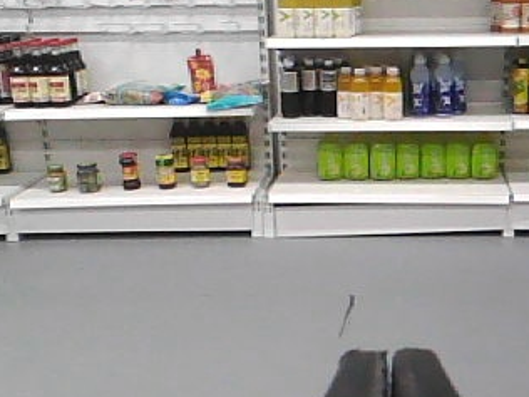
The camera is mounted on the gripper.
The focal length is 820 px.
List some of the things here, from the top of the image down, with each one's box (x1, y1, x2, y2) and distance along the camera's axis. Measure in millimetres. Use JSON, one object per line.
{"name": "white shelf", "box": [266, 32, 517, 50], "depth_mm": 2941}
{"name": "white shelf", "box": [3, 104, 254, 122], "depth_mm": 2967}
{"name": "white shelf", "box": [268, 114, 512, 134], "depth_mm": 2975}
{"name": "small glass jar", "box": [119, 151, 141, 191], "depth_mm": 3059}
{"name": "small glass jar", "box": [156, 154, 176, 189], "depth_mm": 3075}
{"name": "small glass jar", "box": [189, 156, 211, 188], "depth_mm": 3108}
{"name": "small glass jar", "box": [77, 162, 102, 193], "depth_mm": 3052}
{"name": "small glass jar", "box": [47, 164, 69, 193], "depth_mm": 3105}
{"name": "white shelf", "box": [268, 171, 509, 206], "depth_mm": 3125}

